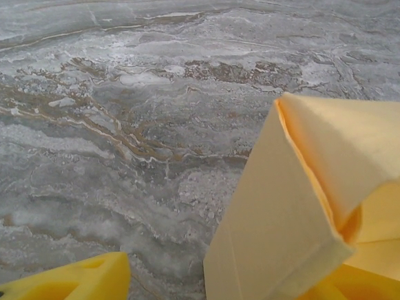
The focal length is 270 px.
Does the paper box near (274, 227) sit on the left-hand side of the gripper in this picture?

Nope.

